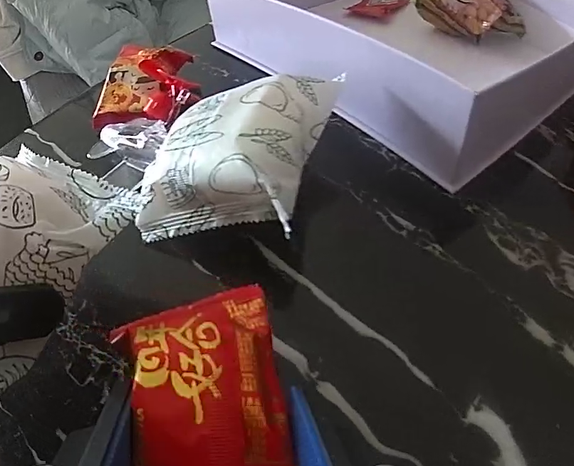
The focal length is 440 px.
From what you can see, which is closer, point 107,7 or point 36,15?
point 36,15

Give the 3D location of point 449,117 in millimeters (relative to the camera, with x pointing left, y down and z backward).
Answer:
(-76, -54, -188)

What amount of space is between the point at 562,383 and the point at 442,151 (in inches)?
4.70

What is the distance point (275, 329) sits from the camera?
0.559 ft

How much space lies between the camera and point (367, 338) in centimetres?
16.6

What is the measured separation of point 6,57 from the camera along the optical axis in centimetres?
61.7

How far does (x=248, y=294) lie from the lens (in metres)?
0.142

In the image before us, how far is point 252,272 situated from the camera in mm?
188

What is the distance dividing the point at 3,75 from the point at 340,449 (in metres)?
1.000

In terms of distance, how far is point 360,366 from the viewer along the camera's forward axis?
6.26 inches

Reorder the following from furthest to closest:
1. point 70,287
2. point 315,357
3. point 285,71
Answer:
point 285,71 > point 315,357 > point 70,287

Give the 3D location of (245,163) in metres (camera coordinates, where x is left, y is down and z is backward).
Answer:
(0.015, -0.026, -0.160)

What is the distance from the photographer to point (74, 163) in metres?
0.248

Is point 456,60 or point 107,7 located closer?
point 456,60

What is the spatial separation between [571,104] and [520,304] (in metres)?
0.197

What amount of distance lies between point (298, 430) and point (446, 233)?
13.0cm

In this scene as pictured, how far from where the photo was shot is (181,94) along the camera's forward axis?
241 millimetres

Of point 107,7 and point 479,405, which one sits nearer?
point 479,405

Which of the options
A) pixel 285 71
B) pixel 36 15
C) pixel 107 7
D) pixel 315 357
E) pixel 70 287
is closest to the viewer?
pixel 70 287

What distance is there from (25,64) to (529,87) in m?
0.769

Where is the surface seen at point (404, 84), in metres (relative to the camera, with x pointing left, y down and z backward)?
(-0.059, -0.072, -0.200)

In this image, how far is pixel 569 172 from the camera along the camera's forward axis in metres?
0.224

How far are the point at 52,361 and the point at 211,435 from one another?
4.11 inches
